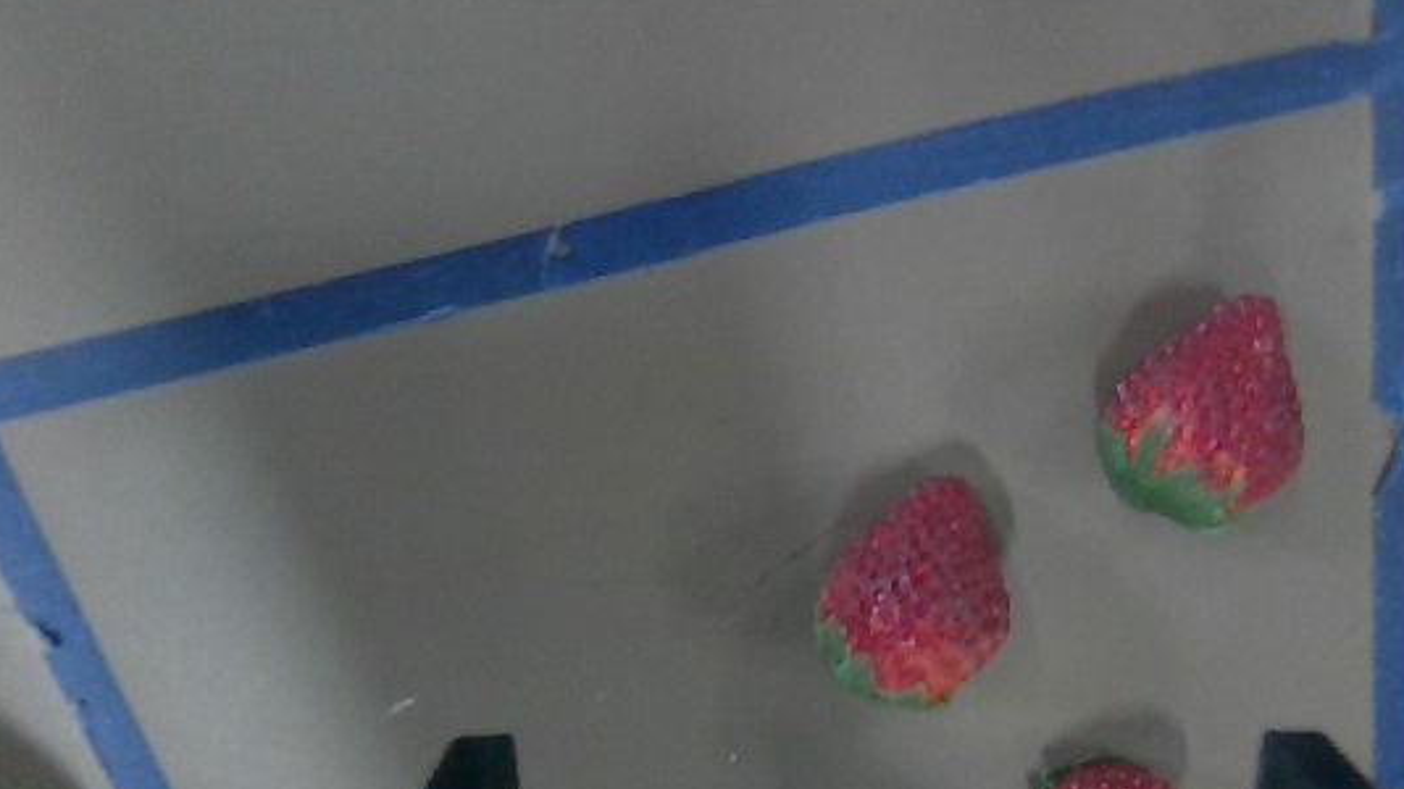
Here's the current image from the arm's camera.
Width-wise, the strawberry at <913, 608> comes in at 3.6 centimetres.
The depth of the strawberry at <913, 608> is 19.7 centimetres.
